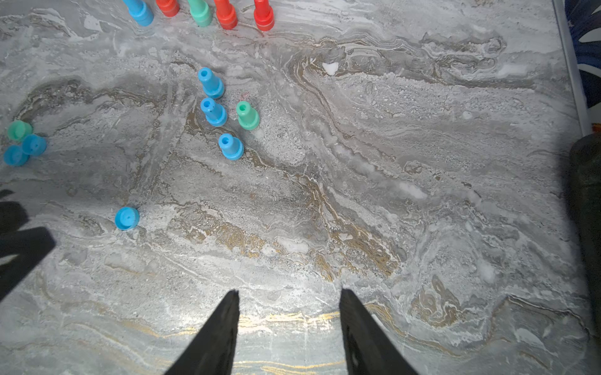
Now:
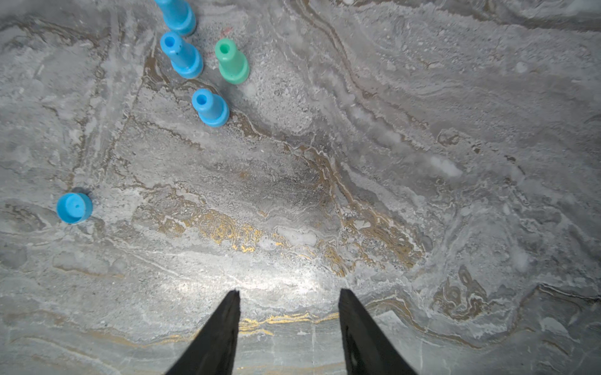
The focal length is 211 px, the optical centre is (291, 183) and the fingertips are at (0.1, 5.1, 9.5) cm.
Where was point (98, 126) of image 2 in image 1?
[150, 159]
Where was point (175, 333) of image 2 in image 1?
[190, 326]
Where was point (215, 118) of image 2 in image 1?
[234, 153]
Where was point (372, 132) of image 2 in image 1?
[351, 163]
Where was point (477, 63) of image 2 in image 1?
[431, 113]
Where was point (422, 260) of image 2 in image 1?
[398, 269]
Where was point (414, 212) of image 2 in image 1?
[389, 227]
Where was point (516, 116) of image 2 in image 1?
[468, 151]
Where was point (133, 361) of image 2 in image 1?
[154, 349]
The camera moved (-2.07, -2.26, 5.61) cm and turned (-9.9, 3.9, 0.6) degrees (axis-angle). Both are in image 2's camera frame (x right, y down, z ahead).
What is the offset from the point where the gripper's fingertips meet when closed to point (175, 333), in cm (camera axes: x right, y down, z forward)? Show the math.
Match in image 1: (190, 326)
Lens distortion: small
Corrected for the turn = (190, 326) rotated by (9.9, -3.9, -0.6) degrees = (184, 283)
Parallax in y = 283 − 333 = -50 px
Pixels from centre = 283 − 183 = 100 px
Depth = (focal length × move down − pixels from centre × move ahead) ÷ parallax = (211 × (-2.26) − 100 × 5.61) ÷ (-50) = (-476.86 − 561) ÷ (-50) = -1037.86 ÷ (-50) = 20.8 cm
Right of the camera ≈ -11.5 cm
Down from the camera ≈ 13.8 cm
From the fingertips = (right, down, depth) − fingertips = (-11.5, 13.8, 20.8) − (0.1, 5.1, 9.5) = (-11.6, 8.7, 11.3) cm
Between the fingers? no
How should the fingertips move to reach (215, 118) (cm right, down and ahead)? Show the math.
Match in image 1: (234, 153)
Lens distortion: small
Corrected for the turn = (234, 153) rotated by (9.9, -3.9, -0.6) degrees = (215, 114)
Parallax in y = 114 − 118 = -4 px, too small to triangulate
Depth ≈ 18.1 cm
Right of the camera ≈ -6.5 cm
Down from the camera ≈ -5.2 cm
From the fingertips = (right, down, depth) − fingertips = (-6.5, -5.2, 18.1) − (0.1, 5.1, 9.5) = (-6.6, -10.3, 8.6) cm
Between the fingers? no
